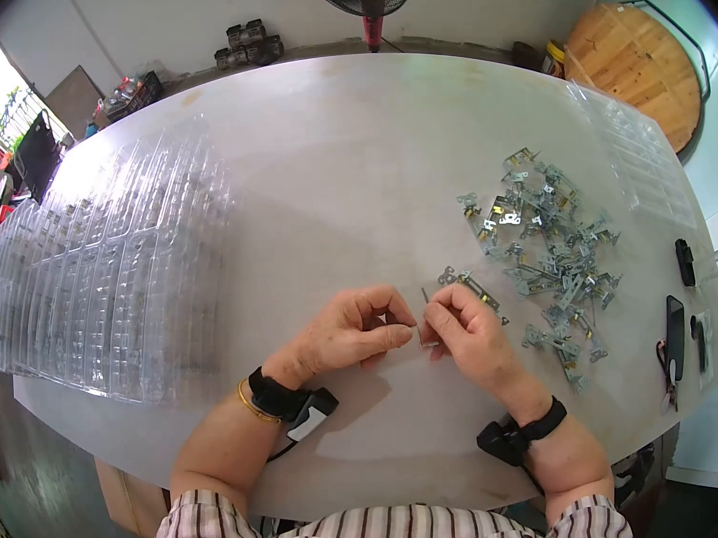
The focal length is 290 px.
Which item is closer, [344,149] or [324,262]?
[324,262]

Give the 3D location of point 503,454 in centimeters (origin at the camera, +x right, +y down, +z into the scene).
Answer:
(17.0, 21.4, 25.9)

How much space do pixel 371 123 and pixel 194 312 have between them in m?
0.43

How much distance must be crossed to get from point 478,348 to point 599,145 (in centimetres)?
60.4

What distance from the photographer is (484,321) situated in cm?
27.5

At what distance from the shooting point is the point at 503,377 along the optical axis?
0.25 metres

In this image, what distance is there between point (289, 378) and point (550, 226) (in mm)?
431

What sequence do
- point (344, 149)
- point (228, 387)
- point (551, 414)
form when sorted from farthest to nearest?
point (344, 149) → point (228, 387) → point (551, 414)

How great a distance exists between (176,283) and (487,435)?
1.284 feet

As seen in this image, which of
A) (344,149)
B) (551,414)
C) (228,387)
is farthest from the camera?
(344,149)

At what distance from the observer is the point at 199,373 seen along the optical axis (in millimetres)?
285

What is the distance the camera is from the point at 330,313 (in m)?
0.29

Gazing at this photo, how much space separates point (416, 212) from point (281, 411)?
31.9 centimetres

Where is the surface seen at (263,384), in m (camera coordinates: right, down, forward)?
(-0.101, 0.121, 0.280)

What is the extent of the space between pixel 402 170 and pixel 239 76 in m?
0.53

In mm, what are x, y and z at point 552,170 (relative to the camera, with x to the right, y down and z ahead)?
(339, -177, 410)

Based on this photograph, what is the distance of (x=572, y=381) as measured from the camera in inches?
12.44

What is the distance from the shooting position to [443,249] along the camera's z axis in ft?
1.28

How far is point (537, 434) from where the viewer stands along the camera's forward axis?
0.24 metres

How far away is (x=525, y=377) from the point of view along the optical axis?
248 mm

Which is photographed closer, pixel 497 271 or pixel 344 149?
pixel 497 271

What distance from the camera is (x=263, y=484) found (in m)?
0.29

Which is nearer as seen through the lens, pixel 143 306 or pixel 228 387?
pixel 143 306
